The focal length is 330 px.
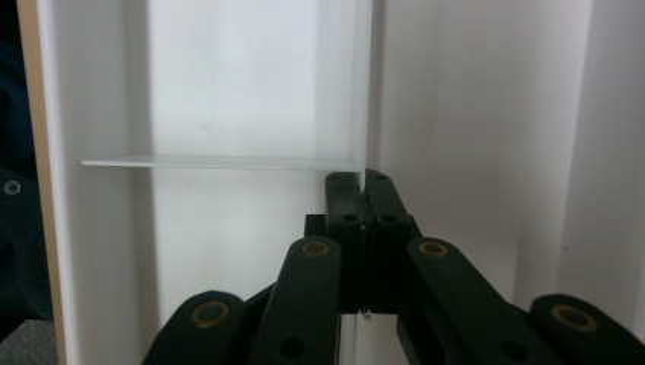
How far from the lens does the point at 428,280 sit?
0.064 m

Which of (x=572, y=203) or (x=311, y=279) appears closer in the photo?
(x=311, y=279)

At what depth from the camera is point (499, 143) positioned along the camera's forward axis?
0.164m

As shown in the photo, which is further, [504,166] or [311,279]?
[504,166]

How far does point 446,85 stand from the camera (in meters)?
0.162

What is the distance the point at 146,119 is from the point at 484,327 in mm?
171

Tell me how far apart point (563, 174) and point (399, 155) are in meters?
0.083

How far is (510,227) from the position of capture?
0.550ft

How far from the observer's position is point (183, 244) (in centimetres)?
17.1

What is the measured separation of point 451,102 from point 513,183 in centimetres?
5.2

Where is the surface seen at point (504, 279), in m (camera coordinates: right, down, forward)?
(0.094, 0.050, 0.170)

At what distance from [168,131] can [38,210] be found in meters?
0.215

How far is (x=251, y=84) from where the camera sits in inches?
6.43

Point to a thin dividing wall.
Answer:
(364, 92)

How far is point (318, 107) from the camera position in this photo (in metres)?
0.163

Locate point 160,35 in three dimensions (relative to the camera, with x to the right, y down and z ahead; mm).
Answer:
(-80, -73, 163)

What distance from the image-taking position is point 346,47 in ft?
0.525

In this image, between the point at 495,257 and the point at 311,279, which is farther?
the point at 495,257
